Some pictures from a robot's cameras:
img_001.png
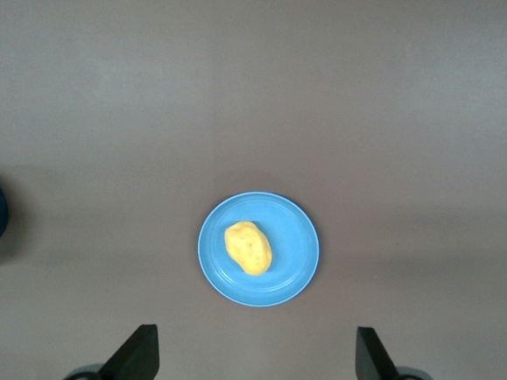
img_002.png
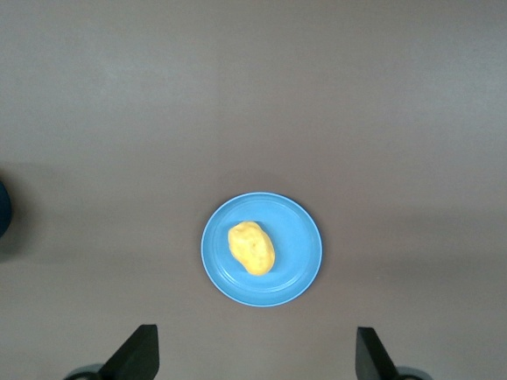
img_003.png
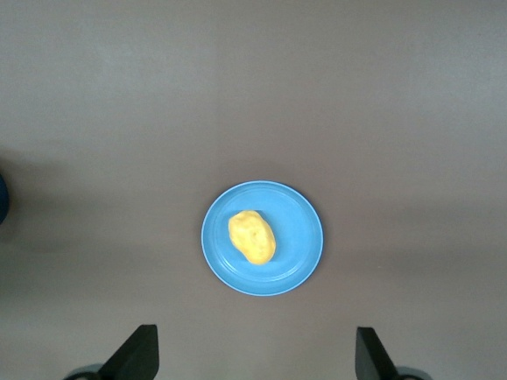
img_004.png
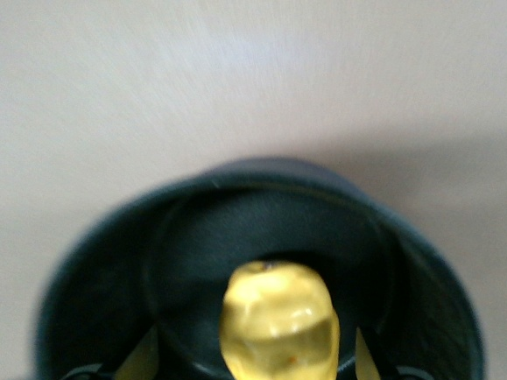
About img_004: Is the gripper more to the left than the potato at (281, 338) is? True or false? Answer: true
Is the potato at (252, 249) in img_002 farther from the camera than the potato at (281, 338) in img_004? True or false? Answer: true
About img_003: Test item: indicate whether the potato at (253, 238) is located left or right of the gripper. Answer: left
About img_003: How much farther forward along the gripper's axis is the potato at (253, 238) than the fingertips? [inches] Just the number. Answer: 13.8
